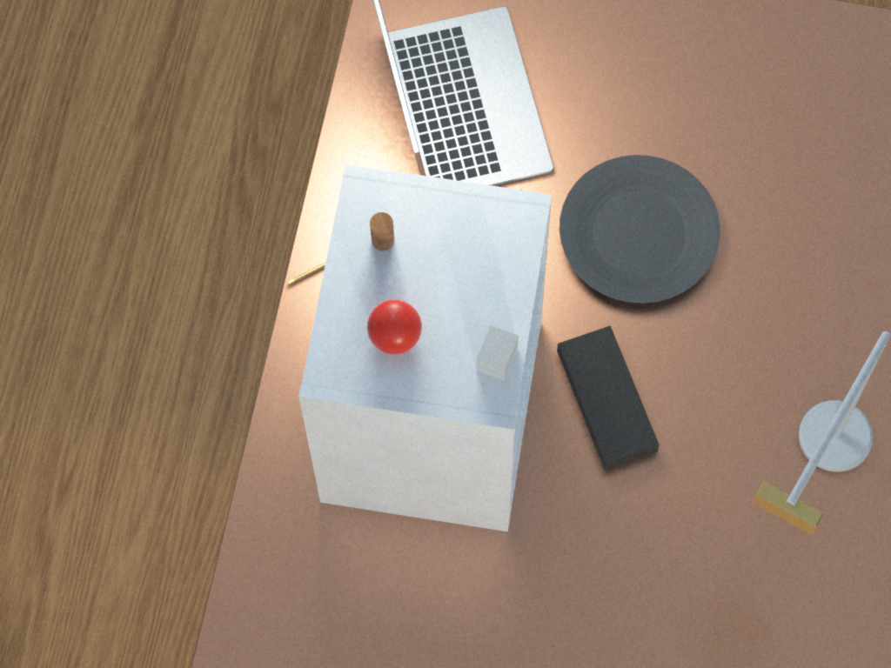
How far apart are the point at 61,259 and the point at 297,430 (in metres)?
1.104

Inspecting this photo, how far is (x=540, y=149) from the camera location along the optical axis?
3.737 metres

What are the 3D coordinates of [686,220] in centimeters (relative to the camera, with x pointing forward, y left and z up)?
(369.9, -37.4, 17.7)

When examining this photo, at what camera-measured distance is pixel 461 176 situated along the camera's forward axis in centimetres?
372.1

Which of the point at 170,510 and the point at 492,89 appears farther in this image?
the point at 170,510

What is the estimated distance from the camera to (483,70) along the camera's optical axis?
3.787 metres

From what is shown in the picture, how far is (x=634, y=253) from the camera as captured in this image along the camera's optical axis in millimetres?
3682

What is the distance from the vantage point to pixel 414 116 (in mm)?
3758

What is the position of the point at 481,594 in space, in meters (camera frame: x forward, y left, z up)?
(3.499, -0.053, -0.384)

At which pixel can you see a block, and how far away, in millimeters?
(497, 352), 3069 millimeters

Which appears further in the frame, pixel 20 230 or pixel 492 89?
pixel 20 230

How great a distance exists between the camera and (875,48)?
3.808 meters

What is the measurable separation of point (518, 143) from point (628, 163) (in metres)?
0.176

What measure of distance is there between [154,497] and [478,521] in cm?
103.5

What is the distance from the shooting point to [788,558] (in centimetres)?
351.4

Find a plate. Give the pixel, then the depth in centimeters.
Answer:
[639, 229], 369.7 centimeters

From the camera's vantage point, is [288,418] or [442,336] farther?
[288,418]

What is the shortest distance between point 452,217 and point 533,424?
1.695ft

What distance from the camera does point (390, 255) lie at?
10.382ft
